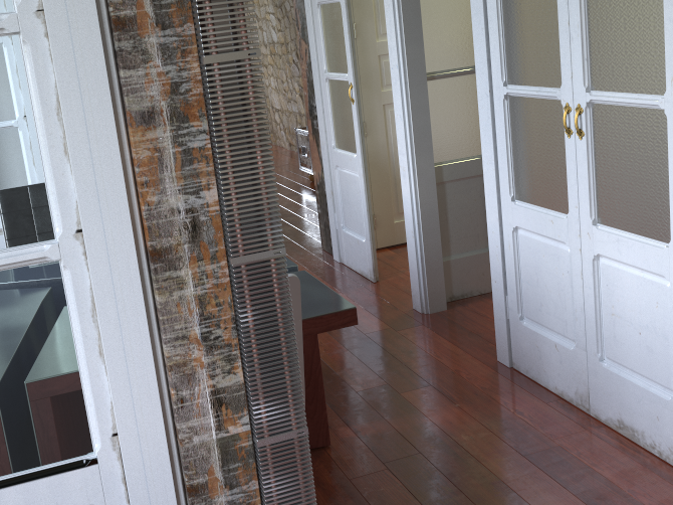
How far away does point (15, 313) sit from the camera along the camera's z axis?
1690 millimetres

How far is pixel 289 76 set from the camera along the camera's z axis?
9.76 m

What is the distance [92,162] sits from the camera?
1.65 metres

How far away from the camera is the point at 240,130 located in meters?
1.71

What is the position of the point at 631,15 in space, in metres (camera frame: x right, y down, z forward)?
(0.88, -0.71, 2.69)

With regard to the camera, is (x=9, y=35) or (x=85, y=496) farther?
(x=85, y=496)

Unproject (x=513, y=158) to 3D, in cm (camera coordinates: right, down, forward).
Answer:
(68, -37, 348)

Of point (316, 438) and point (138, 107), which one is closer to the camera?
point (138, 107)

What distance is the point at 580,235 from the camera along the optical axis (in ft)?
10.3

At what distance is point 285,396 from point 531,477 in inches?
54.4

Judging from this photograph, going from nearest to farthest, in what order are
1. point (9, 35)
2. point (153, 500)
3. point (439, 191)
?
point (9, 35) < point (153, 500) < point (439, 191)

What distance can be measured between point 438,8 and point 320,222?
6.30 ft

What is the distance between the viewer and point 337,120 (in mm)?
5185

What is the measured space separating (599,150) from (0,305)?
6.69 feet

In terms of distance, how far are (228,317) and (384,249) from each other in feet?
13.1

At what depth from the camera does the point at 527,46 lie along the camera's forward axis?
3229mm

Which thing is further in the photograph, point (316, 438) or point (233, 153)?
point (316, 438)

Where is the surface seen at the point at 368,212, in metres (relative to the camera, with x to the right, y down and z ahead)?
(0.18, -0.22, 5.00)

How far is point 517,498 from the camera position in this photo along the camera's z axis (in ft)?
9.37

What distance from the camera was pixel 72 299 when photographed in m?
1.71

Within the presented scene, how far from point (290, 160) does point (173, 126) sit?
7908 mm

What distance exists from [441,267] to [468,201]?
0.38 m

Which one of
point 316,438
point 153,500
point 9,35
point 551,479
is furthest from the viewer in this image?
point 316,438
